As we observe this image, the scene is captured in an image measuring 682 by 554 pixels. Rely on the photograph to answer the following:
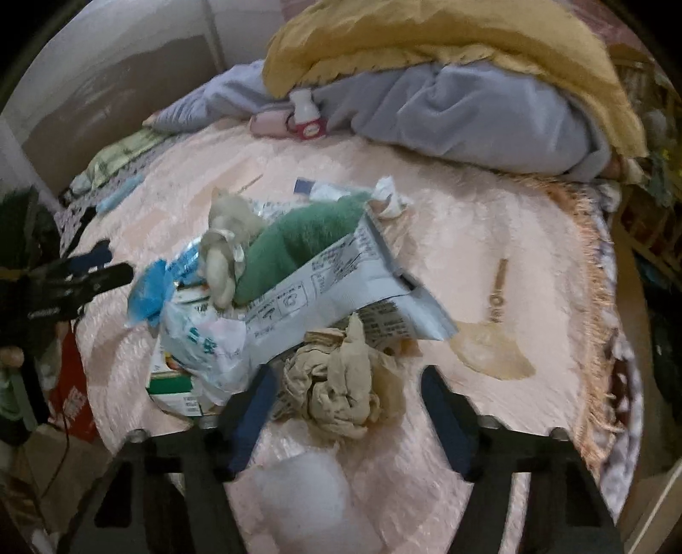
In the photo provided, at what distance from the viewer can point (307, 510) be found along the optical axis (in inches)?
3.28

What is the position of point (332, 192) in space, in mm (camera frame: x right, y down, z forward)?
(-8, -85, 191)

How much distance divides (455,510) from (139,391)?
0.830 feet

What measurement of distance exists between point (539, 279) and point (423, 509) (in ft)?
0.605

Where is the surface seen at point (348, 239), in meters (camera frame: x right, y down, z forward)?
(0.003, -0.035, 0.146)

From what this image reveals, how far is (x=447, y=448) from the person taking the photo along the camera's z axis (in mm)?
76

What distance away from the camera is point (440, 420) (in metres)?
0.084

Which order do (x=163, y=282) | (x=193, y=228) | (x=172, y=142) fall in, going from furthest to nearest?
(x=172, y=142), (x=193, y=228), (x=163, y=282)

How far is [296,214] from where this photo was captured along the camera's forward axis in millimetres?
183

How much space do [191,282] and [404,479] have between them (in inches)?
9.38

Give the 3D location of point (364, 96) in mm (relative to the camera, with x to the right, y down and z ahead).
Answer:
(31, -301, 297)

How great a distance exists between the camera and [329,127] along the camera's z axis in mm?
399

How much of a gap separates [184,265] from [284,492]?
0.775 ft

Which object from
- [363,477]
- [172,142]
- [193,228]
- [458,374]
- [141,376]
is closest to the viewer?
[363,477]

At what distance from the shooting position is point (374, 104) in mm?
297

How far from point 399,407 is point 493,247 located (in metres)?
0.161

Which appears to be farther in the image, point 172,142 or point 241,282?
point 172,142

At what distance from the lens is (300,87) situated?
374mm

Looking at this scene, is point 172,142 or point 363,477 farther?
point 172,142

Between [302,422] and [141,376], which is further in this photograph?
[141,376]

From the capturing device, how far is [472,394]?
133 mm

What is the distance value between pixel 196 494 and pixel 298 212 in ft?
0.590

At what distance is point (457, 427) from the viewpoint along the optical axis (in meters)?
0.072
